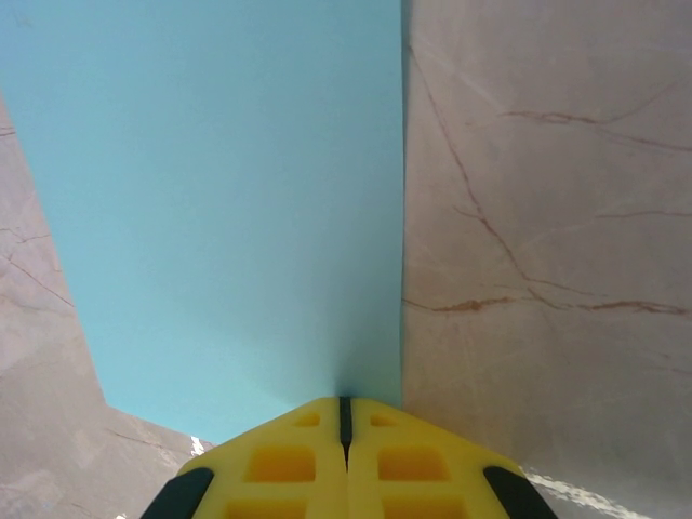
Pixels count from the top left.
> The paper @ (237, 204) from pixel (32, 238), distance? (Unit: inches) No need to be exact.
3 inches.
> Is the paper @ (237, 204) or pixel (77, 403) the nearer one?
The paper @ (237, 204).
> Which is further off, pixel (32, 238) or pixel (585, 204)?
Pixel (32, 238).
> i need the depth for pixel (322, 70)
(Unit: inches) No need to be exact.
3 inches.
